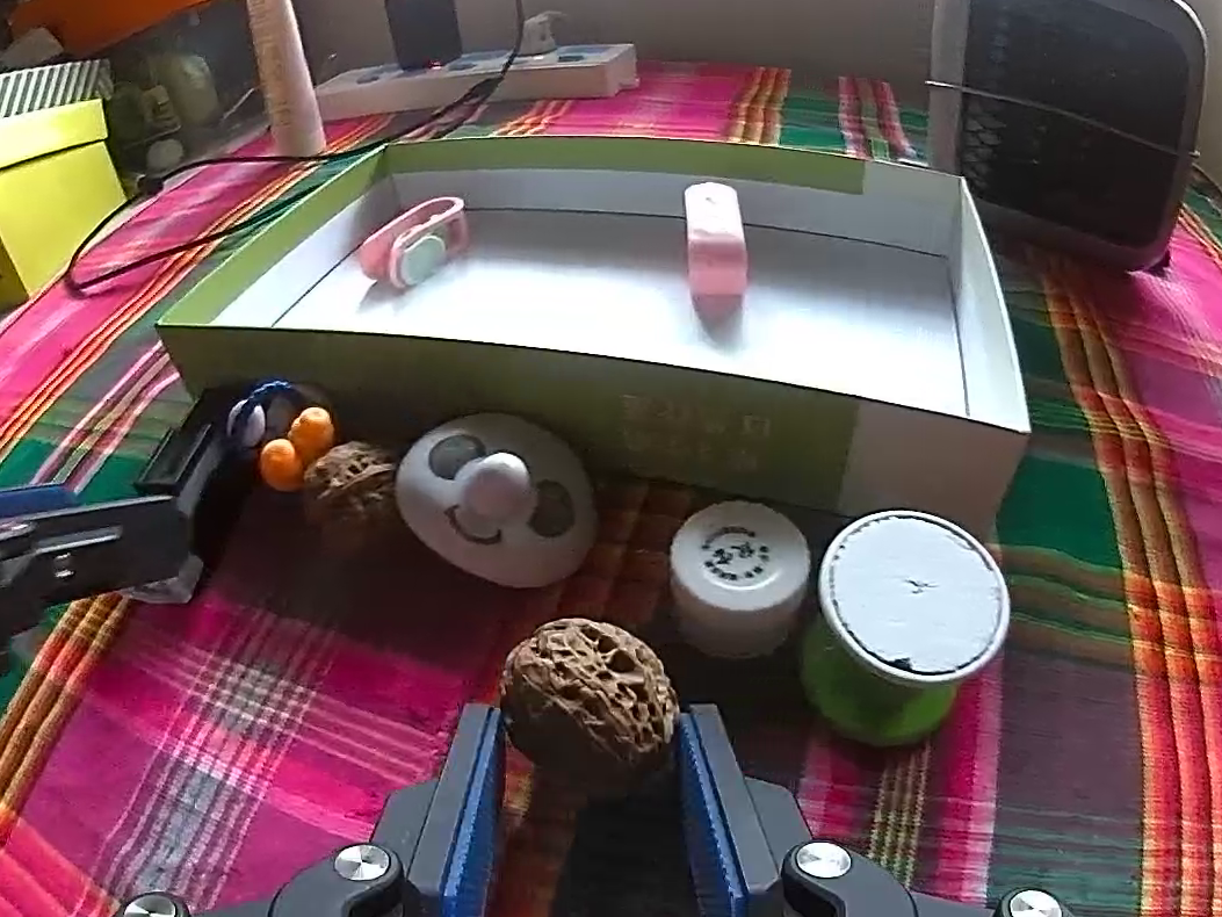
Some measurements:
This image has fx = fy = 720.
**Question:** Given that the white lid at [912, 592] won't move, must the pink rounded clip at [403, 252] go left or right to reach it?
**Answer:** Right.

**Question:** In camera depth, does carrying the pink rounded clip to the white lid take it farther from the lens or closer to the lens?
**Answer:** Closer.

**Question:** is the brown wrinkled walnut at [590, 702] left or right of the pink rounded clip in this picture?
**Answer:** Right.

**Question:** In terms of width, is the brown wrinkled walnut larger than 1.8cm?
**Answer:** Yep.

